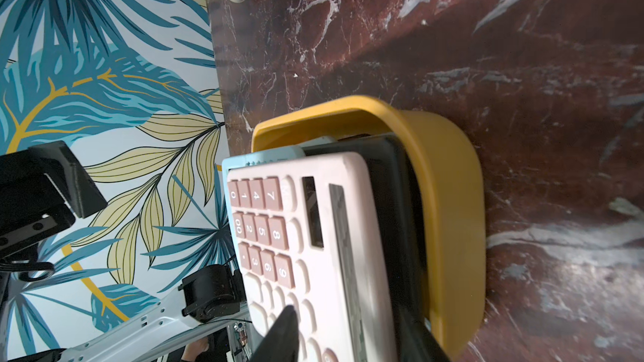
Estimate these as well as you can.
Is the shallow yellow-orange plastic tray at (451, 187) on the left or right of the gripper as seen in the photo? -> right
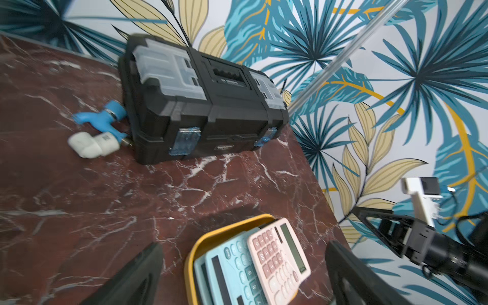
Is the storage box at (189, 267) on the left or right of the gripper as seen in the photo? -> left
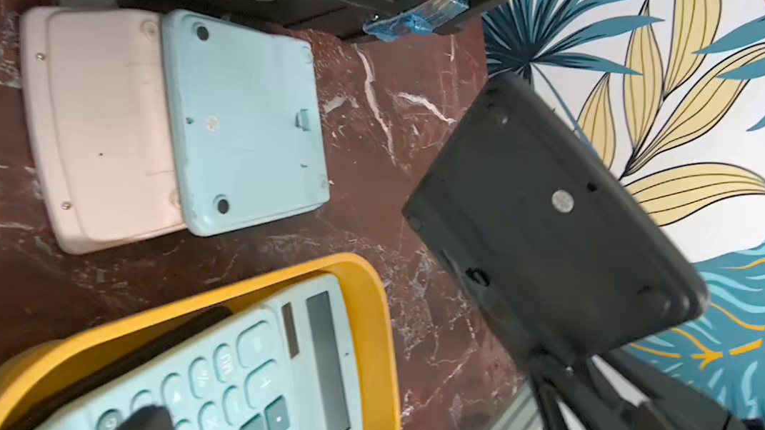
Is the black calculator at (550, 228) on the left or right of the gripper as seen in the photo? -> right
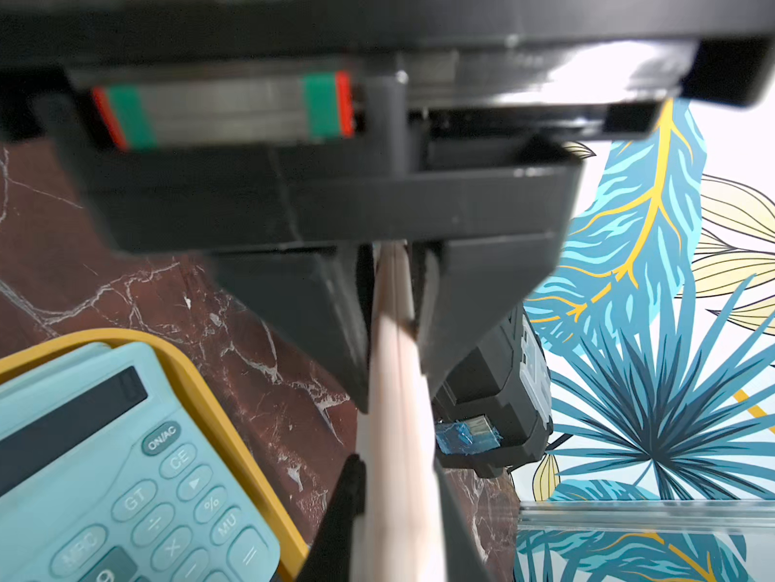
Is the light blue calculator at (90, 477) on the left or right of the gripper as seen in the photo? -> left
